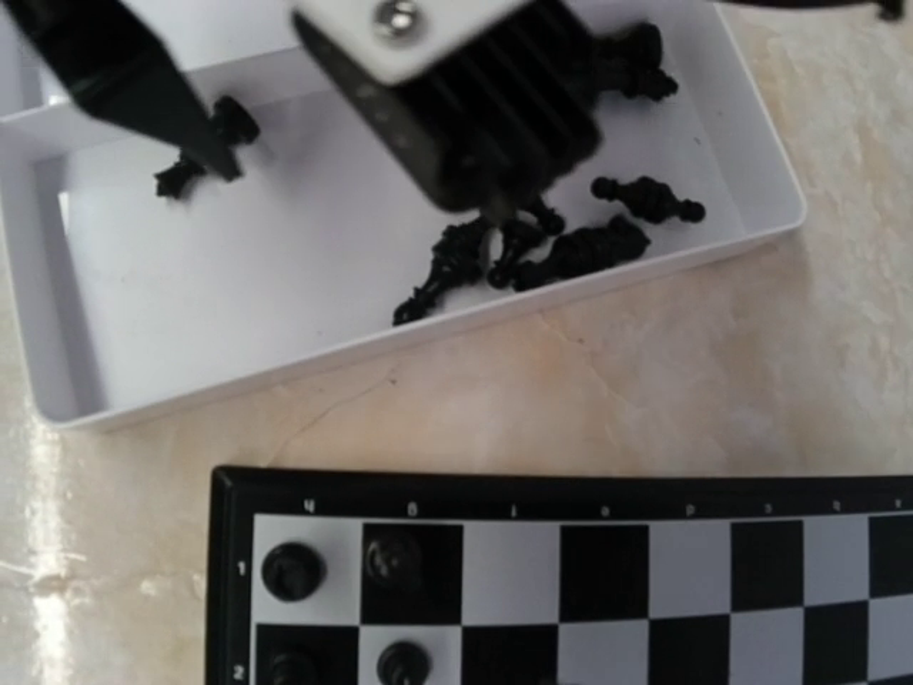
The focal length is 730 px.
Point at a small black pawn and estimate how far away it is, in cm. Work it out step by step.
Pixel: (648, 199)
Edge pixels: (642, 218), (655, 182)
Span in the image = √((655 − 642)² + (218 − 182)²) = 38 px
Actual span ≈ 1.4 cm
Distance from the camera = focal length × actual span ÷ span in the image = 730 × 1.4 ÷ 38 = 26.9 cm
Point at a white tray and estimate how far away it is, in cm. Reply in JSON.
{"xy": [157, 306], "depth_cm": 23.4}
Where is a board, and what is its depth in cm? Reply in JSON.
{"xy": [562, 581], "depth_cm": 22.6}
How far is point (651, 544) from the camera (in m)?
0.233
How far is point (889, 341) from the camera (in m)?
0.288
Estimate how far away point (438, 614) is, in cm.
21.7
